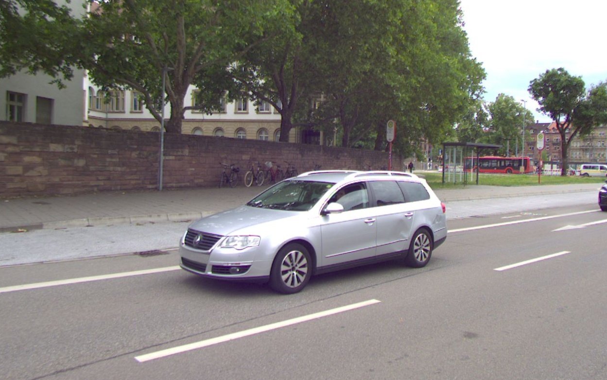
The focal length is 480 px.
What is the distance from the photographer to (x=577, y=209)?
62.7 feet

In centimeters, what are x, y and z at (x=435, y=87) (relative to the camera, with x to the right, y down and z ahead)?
(745, -562, 2739)

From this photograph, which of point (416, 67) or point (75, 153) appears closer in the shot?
point (75, 153)

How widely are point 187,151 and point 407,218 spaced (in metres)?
14.0

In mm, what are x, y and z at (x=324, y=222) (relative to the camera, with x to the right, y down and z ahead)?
(269, 401, 6367)

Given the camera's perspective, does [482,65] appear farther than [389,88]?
Yes

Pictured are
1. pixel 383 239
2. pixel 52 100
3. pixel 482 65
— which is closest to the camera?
pixel 383 239

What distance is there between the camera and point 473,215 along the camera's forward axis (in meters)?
16.3

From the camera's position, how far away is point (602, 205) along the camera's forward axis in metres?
21.5

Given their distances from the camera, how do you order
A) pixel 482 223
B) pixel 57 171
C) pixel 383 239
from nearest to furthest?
pixel 383 239
pixel 482 223
pixel 57 171

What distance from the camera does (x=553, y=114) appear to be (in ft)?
165

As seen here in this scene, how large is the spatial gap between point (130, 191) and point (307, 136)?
46676 mm

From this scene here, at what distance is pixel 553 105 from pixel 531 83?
3132 mm

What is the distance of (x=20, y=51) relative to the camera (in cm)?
1545

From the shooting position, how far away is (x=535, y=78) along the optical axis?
164 feet

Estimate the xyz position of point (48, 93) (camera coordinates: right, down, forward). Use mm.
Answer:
(-13900, -5050, 25563)

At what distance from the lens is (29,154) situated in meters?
14.5

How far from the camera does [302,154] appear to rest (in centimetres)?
2758

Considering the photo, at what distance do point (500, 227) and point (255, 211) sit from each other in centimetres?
894

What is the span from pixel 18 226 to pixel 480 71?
125 feet

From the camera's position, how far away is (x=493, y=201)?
2179 centimetres

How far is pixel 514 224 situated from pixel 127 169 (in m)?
13.0

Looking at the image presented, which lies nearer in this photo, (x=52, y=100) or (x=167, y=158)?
(x=167, y=158)
